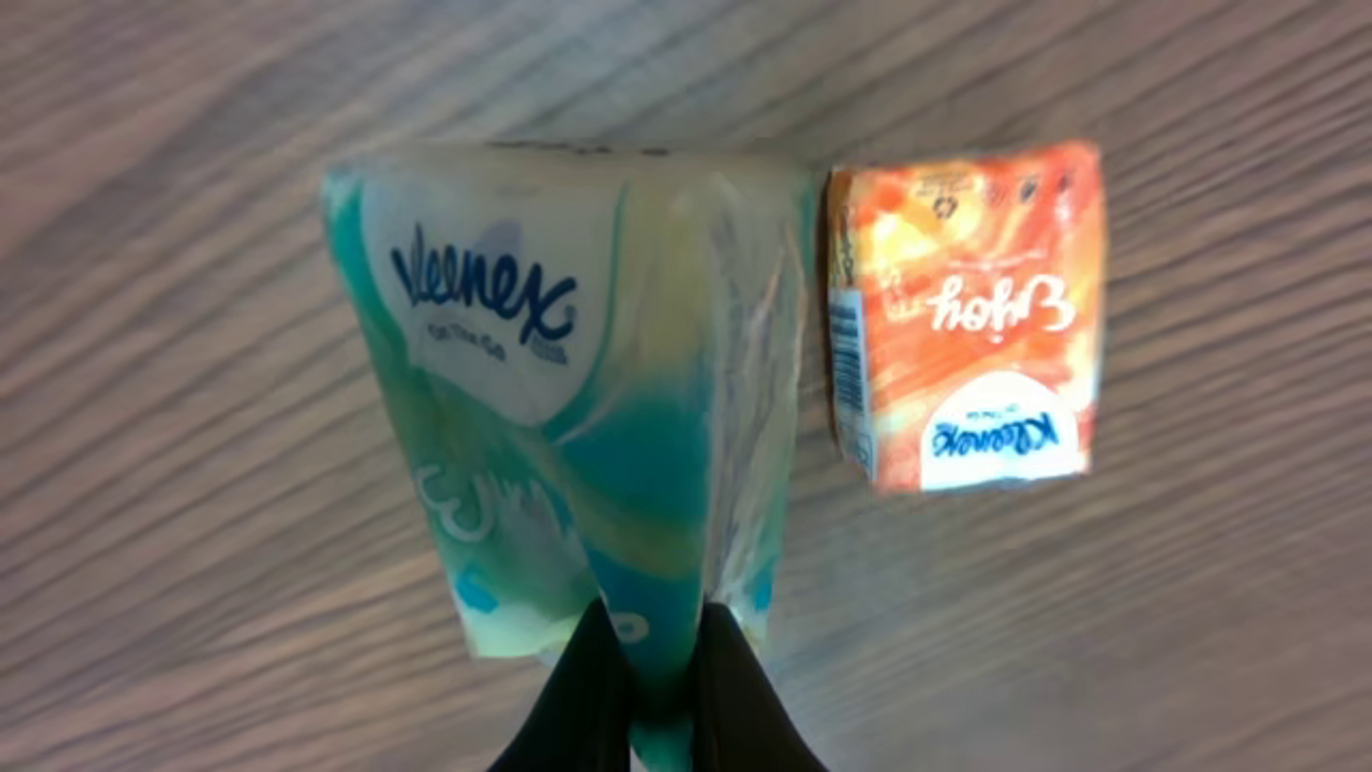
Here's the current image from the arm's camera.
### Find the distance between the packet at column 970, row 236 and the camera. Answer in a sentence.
That's 14.1cm.

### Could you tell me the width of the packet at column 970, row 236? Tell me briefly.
Maybe 5.7cm.

